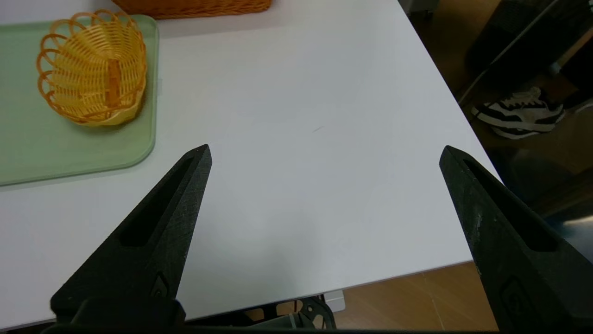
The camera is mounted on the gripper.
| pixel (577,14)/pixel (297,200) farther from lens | pixel (577,14) |
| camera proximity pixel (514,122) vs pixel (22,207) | pixel (22,207) |
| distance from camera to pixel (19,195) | 31.9 cm |
